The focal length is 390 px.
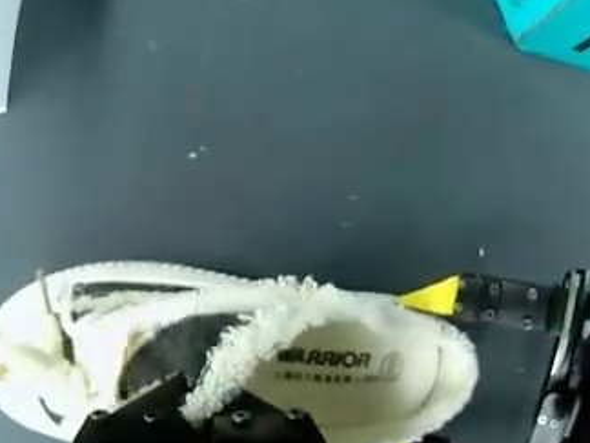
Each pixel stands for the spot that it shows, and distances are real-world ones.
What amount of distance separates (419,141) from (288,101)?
8.9 cm

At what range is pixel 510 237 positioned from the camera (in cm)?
24.8

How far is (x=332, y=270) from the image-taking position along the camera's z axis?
0.745ft

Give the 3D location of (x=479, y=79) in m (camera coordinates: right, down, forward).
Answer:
(0.145, -0.104, 0.253)

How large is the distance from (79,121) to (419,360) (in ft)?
0.813

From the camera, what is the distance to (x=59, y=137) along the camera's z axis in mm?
208

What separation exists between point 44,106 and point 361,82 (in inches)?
8.23

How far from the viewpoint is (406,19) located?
9.76 inches

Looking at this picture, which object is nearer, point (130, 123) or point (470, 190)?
point (130, 123)

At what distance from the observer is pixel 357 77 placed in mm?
238

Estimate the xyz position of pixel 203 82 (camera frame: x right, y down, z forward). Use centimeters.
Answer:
(-5.3, -8.6, 22.3)

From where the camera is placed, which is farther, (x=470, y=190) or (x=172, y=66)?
(x=470, y=190)

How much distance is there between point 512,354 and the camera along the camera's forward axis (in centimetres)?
24.4

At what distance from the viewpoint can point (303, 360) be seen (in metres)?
0.175

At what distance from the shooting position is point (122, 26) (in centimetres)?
21.8

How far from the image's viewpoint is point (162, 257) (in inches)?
8.36

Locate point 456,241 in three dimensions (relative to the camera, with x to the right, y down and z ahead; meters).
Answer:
(0.108, 0.012, 0.241)

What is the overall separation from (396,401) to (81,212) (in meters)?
0.215

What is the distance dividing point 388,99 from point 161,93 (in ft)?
0.476
